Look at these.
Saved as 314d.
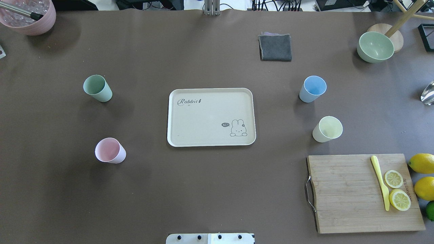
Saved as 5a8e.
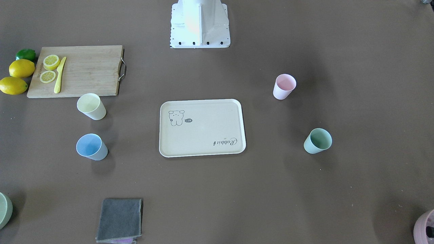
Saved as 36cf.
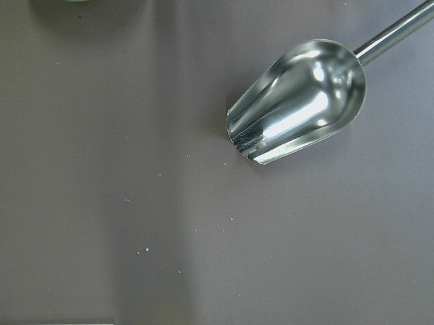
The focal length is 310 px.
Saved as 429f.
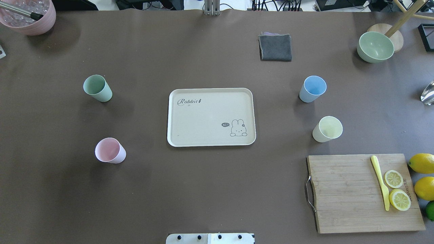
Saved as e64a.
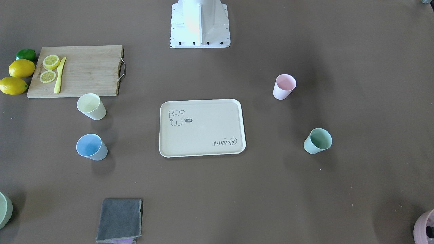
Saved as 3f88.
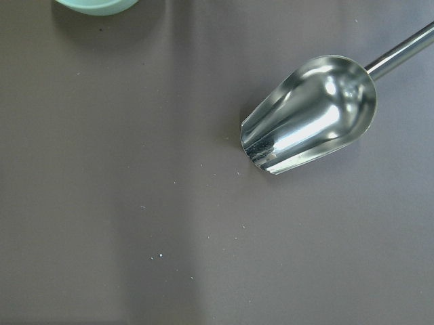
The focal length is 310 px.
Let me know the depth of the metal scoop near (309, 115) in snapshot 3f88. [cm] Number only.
34
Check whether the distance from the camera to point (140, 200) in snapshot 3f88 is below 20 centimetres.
nope
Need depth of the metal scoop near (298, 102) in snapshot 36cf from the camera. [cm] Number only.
33
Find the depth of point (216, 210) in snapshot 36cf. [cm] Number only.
36
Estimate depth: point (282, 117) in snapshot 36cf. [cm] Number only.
33
